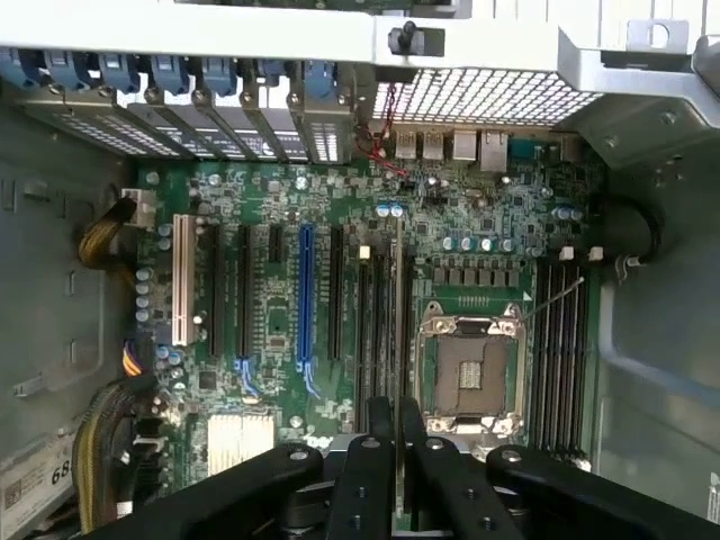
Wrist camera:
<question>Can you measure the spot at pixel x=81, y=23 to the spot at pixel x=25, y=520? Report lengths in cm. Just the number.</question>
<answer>22.6</answer>
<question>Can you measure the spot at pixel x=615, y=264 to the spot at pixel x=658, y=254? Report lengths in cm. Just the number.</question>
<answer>3.7</answer>
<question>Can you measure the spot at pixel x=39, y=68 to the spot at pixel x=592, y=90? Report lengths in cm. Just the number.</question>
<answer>22.5</answer>
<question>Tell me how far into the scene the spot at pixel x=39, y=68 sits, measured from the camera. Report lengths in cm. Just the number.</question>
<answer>18.2</answer>
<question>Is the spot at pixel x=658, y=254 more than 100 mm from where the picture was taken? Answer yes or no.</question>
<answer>yes</answer>
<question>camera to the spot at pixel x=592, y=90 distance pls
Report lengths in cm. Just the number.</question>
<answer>17.1</answer>
